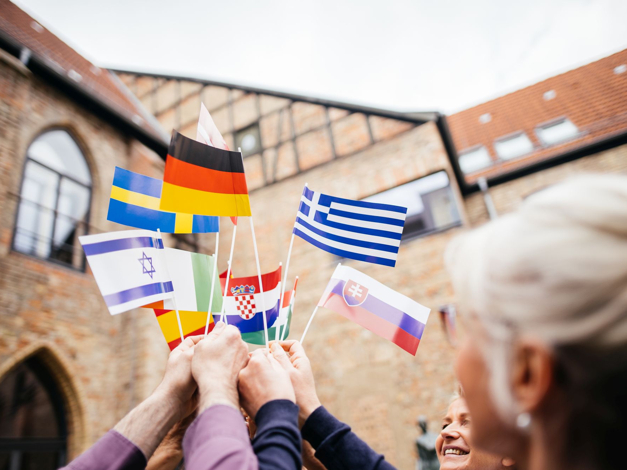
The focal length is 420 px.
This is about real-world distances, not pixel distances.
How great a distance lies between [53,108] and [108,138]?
1224 millimetres

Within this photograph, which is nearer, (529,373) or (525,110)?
(529,373)

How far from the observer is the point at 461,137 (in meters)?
13.7

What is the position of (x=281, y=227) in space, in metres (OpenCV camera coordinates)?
(-0.73, -0.18, 9.37)

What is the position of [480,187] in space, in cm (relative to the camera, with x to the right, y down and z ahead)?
(388, -112, 976)

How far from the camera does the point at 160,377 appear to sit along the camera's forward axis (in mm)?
7684

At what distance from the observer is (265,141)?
33.7ft

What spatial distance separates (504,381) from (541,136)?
1321 cm

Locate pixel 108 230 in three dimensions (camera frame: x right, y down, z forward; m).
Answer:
(-3.84, -0.09, 7.68)

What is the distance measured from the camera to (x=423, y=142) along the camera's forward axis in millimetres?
8648

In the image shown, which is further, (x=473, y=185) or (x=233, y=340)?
(x=473, y=185)

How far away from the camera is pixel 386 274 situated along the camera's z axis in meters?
8.15

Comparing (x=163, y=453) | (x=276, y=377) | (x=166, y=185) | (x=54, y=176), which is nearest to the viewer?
(x=276, y=377)

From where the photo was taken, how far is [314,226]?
2448 mm

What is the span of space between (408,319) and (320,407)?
3.59 feet

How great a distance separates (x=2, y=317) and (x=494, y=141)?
1276cm

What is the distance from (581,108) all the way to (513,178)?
431cm

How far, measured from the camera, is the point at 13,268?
19.6ft

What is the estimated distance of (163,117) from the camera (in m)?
11.9

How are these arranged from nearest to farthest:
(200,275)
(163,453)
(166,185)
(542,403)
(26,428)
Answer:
(542,403), (163,453), (166,185), (200,275), (26,428)

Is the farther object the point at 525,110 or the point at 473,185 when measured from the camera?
the point at 525,110

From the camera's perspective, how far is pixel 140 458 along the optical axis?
1195 millimetres

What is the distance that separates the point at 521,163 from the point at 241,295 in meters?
9.70
